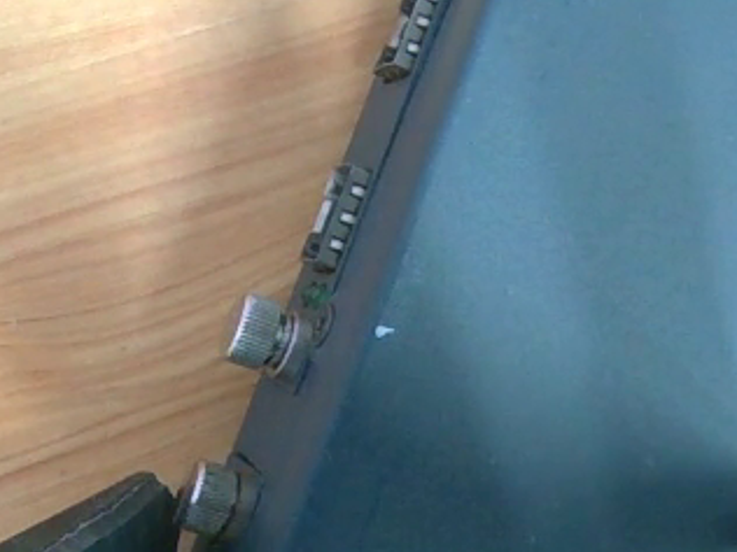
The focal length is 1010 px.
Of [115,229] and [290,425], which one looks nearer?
[290,425]

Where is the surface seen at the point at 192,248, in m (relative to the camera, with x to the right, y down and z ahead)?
(-0.026, -0.004, 0.155)

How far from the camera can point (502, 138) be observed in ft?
0.405

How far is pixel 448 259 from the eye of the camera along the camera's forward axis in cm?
12.2

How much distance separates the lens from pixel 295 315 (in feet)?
0.473

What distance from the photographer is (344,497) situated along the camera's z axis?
0.119 m

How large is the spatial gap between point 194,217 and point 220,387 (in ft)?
0.086

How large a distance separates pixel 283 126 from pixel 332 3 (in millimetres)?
20

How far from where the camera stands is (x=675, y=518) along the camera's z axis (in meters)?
0.135

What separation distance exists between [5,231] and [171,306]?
0.081 ft

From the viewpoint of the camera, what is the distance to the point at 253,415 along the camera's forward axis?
149 millimetres

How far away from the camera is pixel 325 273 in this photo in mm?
140

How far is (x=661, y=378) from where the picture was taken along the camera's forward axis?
13.3cm

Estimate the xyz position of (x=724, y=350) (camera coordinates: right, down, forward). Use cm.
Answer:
(5.0, 1.0, 13.6)

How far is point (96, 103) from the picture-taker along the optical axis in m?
0.149

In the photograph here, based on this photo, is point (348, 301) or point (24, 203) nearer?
point (348, 301)

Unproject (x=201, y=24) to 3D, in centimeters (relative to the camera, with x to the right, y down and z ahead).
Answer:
(-2.4, -3.6, 15.3)

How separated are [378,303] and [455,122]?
0.077ft

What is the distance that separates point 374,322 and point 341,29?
6.0 cm

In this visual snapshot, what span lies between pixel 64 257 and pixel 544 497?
0.076 m

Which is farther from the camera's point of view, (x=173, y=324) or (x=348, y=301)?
(x=173, y=324)
